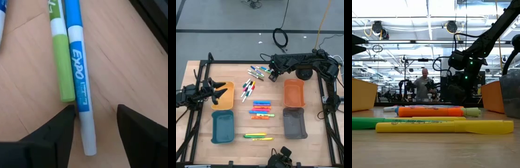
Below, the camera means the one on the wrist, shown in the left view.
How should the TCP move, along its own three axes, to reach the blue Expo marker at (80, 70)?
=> Should be 0.010 m to the left, 0.030 m up and 0.000 m forward.
